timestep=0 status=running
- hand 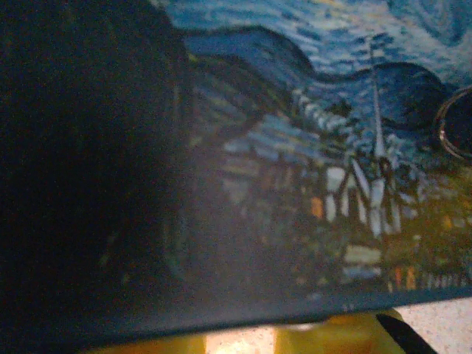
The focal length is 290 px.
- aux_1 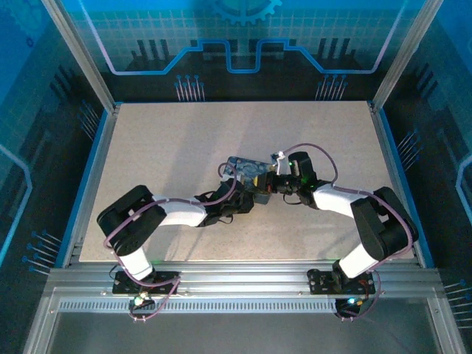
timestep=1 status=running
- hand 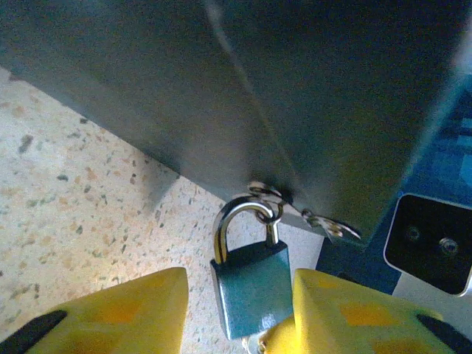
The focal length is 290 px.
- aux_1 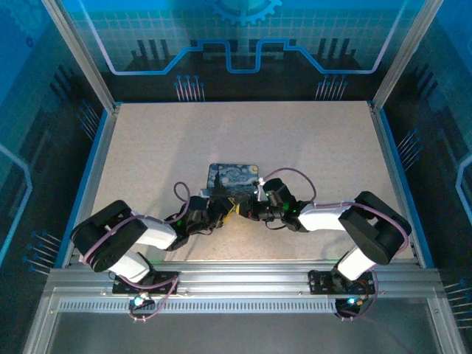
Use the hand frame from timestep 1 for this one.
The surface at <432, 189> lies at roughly 65.0 centimeters from the camera.
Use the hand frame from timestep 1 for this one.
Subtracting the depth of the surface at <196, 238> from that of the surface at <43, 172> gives -7.2 centimeters.
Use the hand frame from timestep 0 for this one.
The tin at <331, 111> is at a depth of 15.1 centimeters.
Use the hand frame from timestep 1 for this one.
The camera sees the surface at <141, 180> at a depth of 9.9 centimeters.
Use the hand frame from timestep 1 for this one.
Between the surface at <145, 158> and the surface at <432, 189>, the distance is 73.3 centimeters.
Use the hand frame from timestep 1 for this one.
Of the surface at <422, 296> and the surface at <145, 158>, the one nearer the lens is the surface at <145, 158>.
